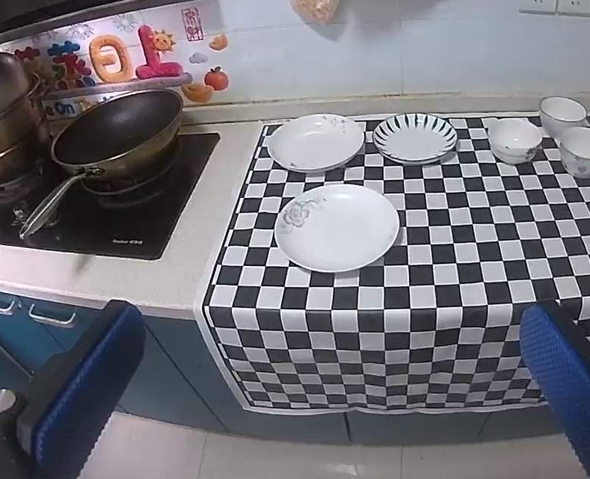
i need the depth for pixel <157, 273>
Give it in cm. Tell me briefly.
Pixel <157, 273> appears at a camera distance of 73.2 cm.

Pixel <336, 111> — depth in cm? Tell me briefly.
The scene depth at pixel <336, 111> is 97.8 cm.

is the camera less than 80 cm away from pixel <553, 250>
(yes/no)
yes

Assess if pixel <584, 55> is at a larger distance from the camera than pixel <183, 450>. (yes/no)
no

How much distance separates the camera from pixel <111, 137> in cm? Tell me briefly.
From the lens, pixel <111, 137> is about 91.2 cm away.

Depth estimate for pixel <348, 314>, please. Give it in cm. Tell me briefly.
The z-distance from the camera to pixel <348, 314> is 62.4 cm.

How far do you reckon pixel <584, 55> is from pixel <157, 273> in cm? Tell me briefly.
As the crow flies, pixel <584, 55> to pixel <157, 273> is 94.2 cm.

